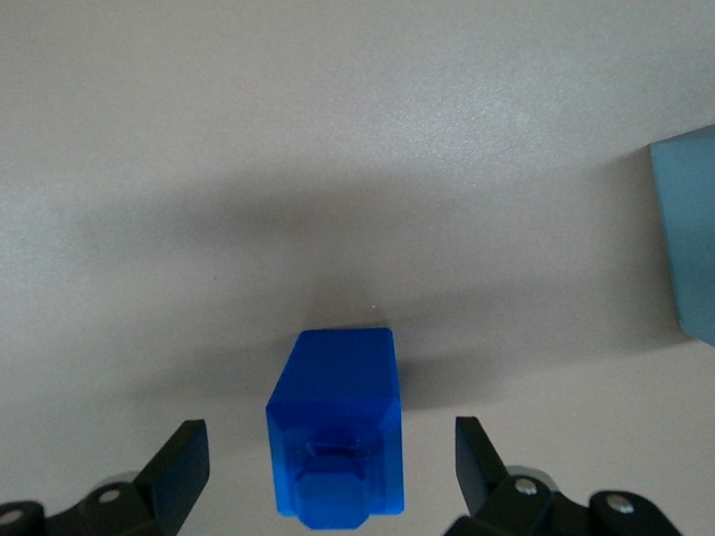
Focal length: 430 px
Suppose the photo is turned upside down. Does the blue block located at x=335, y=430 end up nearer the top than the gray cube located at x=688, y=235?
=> yes
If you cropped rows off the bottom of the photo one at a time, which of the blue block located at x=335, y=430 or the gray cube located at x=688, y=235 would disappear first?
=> the blue block
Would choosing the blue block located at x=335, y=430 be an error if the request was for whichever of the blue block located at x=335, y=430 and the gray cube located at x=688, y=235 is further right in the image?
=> yes
